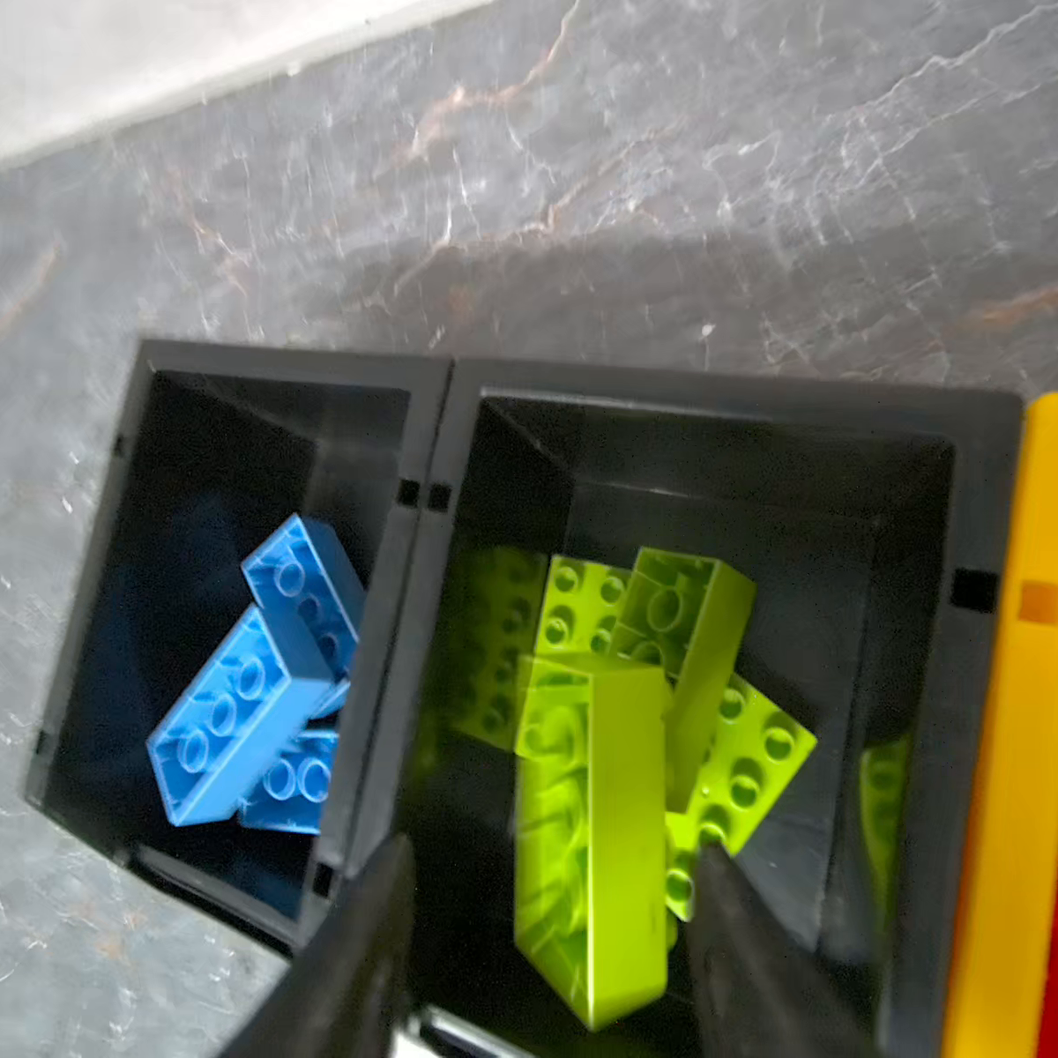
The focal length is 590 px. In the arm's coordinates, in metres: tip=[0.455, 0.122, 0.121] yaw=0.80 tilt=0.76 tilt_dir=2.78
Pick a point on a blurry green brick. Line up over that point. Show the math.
Blurry green brick: pixel (590, 778)
Spot straight below the gripper: (621, 800)
Error right in the image ≈ -0.007 m
Error up in the image ≈ 0.004 m
Image right, in the arm's axes = (cos(yaw), sin(yaw)) = (cos(0.80), sin(0.80)) = (0.697, 0.717)
Image up, in the arm's axes = (-sin(yaw), cos(yaw)) = (-0.717, 0.697)
Move = error right × image right + error up × image up = -0.007 × (0.697, 0.717) + 0.004 × (-0.717, 0.697) = (-0.008, -0.002) m
New position = tip + move = (0.455, 0.122) + (-0.008, -0.002) = (0.447, 0.120) m
Length of the move = √((-0.008)² + (-0.002)²) = 0.008 m
Lined up already (within 0.02 m)? 0.008 < 0.02, so yes
